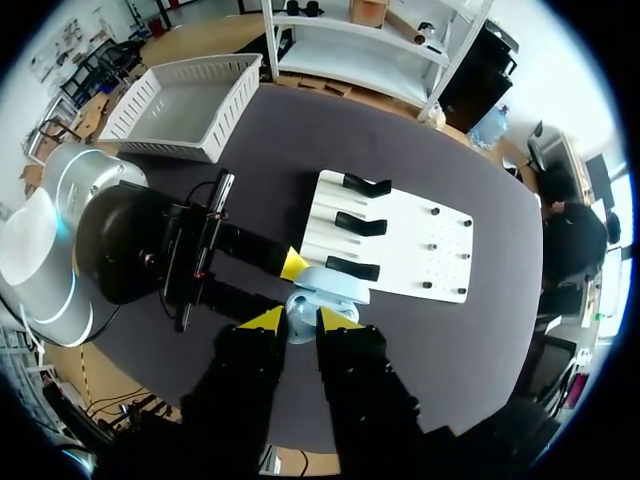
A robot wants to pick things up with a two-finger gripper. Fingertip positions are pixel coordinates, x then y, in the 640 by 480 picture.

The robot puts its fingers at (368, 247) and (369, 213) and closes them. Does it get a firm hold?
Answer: Yes

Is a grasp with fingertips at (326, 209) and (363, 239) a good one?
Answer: No

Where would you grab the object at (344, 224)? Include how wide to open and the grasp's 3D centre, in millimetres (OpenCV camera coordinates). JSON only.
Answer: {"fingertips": [[354, 242], [359, 213]], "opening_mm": 42, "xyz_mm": [69, -8, 289]}

